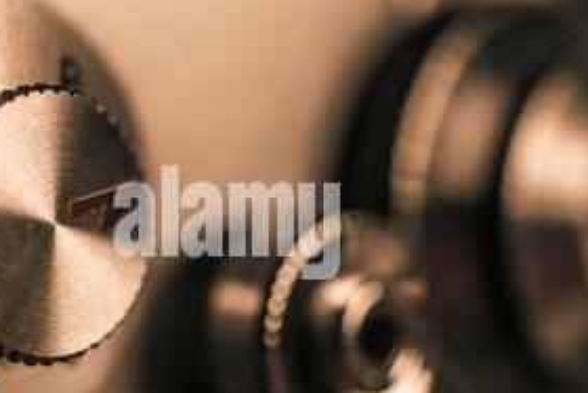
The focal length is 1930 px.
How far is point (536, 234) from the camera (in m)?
0.11
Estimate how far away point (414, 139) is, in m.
0.11
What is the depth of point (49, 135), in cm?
8.1
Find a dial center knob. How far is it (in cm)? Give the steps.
Pixel: (26, 223)
Edges: (11, 91), (40, 360)
Span in pixels = sqrt((40 - 11)^2 + (360 - 91)^2) = 271 px
Real span: about 1.1 cm
Depth = focal length * real span / span in pixels = 1930 * 1.1 / 271 = 7.8 cm
